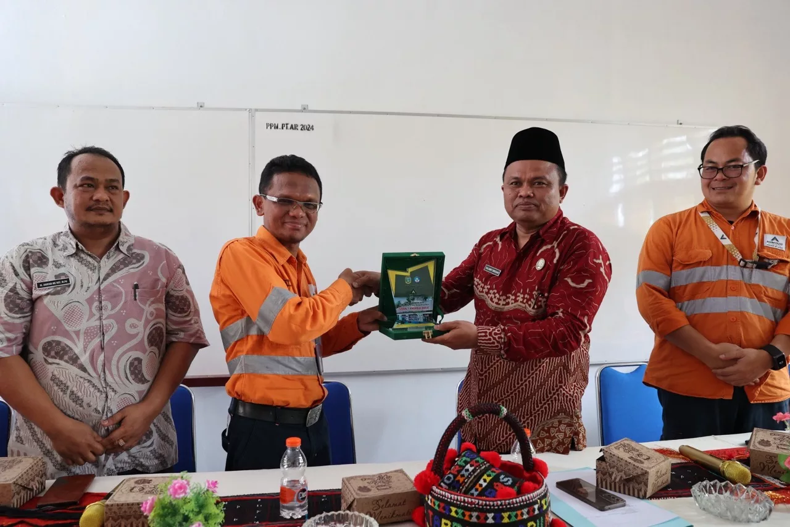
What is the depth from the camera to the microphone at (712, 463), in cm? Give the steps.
Edge pixels: (681, 445), (750, 482)
Actual size across the line of sight ≈ 26.8 cm
Size in the image = √((750 − 681)² + (482 − 445)²) = 78 px
Focal length ≈ 520 px
Depth = focal length × actual size ÷ size in the image = 520 × 26.8 ÷ 78 = 178.7 cm
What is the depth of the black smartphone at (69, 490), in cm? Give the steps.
Edge pixels: (38, 505), (94, 475)
Actual size across the line of sight ≈ 20.0 cm
Size in the image = √((94 − 38)² + (505 − 475)²) = 64 px
Depth = focal length × actual size ÷ size in the image = 520 × 20.0 ÷ 64 = 162.5 cm
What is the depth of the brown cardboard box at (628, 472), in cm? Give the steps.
Edge pixels: (595, 468), (670, 468)
Actual size across the line of sight ≈ 24.6 cm
Size in the image = 670 − 595 = 75 px
Depth = focal length × actual size ÷ size in the image = 520 × 24.6 ÷ 75 = 170.6 cm
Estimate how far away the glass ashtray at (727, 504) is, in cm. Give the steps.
Edge pixels: (691, 492), (772, 509)
Actual size across the line of sight ≈ 25.2 cm
Size in the image = √((772 − 691)² + (509 − 492)²) = 83 px
Depth = focal length × actual size ÷ size in the image = 520 × 25.2 ÷ 83 = 157.9 cm
